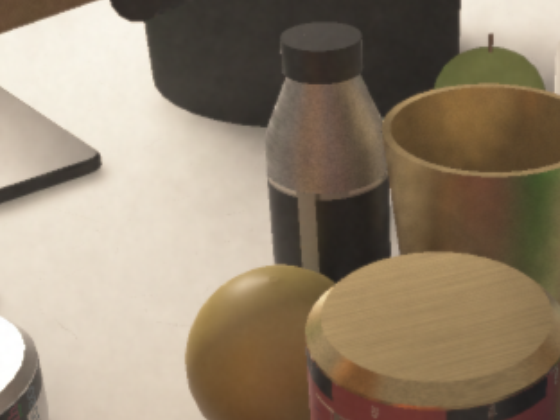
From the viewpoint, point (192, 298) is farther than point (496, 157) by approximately 79 millimeters.
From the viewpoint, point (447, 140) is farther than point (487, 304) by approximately 157 millimeters.
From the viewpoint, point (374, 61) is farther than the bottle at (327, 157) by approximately 232 millimeters.
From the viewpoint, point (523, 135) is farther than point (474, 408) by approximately 180 millimeters.
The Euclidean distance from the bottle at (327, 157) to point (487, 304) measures 154 millimeters.
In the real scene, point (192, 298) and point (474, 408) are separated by 279 millimeters, point to point.
